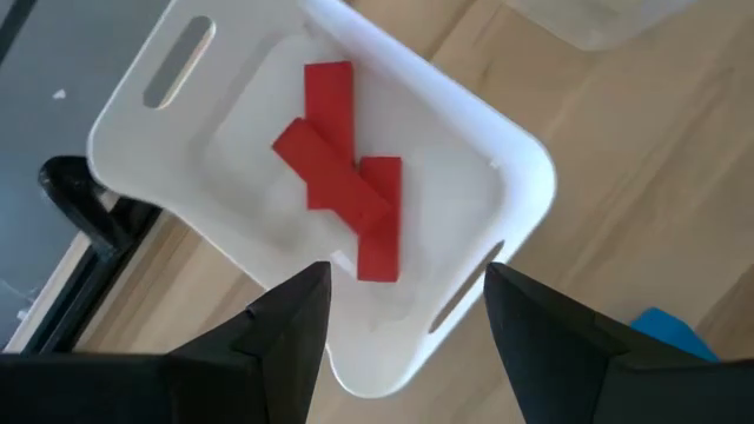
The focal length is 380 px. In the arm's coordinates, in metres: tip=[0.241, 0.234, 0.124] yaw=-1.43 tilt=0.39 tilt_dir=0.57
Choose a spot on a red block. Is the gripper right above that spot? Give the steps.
Red block: at (381, 170)
Going straight down, the gripper lands at: (432, 245)
Offset right in the image ≈ -0.030 m
Offset up in the image ≈ 0.047 m
Image right, in the arm's axes = (cos(yaw), sin(yaw)) = (cos(-1.43), sin(-1.43)) = (0.140, -0.990)
Image up, in the arm's axes = (-sin(yaw), cos(yaw)) = (0.990, 0.140)
Move = offset right * image right + offset up * image up = -0.030 * (0.140, -0.990) + 0.047 * (0.990, 0.140) = (0.042, 0.036) m
Target = tip + move = (0.241, 0.234) + (0.042, 0.036) = (0.283, 0.270) m
Distance to move = sqrt(0.042^2 + 0.036^2) = 0.055 m
Lined up (within 0.02 m)? 0.055 >= 0.02, so no
